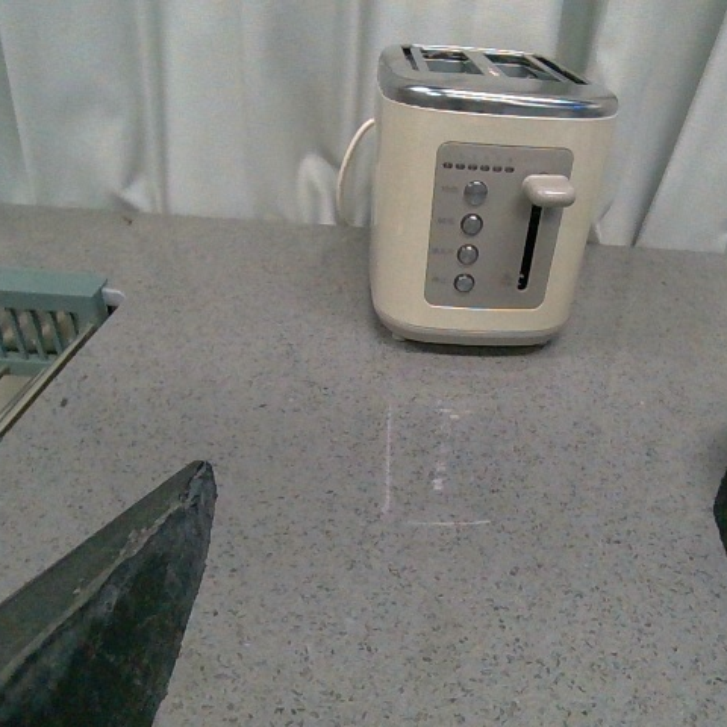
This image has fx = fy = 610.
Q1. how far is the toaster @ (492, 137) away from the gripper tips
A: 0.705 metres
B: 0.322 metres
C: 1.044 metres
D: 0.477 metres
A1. B

